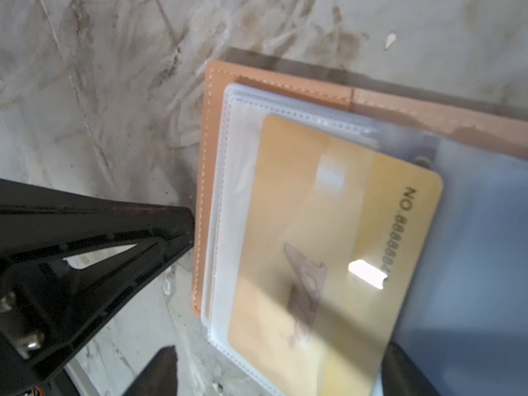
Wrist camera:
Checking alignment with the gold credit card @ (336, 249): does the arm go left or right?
Going by the photo, right.
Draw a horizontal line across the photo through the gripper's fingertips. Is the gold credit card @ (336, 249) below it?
No.
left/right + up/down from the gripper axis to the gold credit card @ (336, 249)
It's 1.6 centimetres right and 2.4 centimetres up.
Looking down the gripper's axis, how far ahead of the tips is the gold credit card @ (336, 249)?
1.8 centimetres forward.
